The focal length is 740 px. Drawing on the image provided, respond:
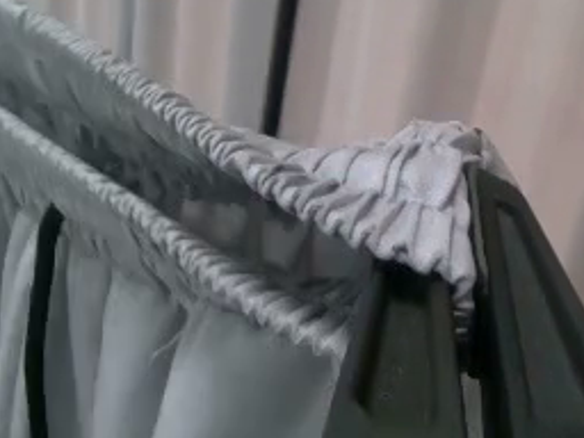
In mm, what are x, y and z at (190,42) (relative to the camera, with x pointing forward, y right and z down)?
(1993, -261, -467)

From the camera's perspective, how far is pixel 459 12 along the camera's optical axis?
1394 mm

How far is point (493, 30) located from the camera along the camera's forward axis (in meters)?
1.369

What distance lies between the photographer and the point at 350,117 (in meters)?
1.710

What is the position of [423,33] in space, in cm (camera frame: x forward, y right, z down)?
(142.9, 25.9, -36.6)

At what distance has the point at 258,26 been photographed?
70.42 inches

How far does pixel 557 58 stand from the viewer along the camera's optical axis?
126.6 centimetres

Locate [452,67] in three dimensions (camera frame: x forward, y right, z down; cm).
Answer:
(143.3, 31.9, -30.1)

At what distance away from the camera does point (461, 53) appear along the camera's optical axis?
1.419 metres

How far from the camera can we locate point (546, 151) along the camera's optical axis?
1323 millimetres

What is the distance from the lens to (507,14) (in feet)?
4.378

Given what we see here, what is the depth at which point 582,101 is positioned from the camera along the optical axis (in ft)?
4.094
